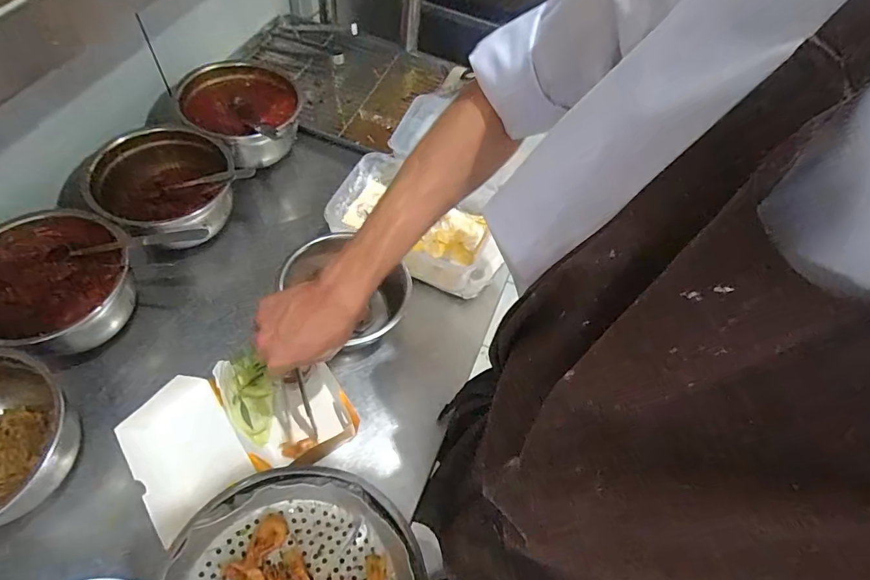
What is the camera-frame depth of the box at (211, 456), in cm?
54.8
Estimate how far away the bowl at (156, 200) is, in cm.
67.8
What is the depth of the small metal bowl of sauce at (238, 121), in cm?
76.4
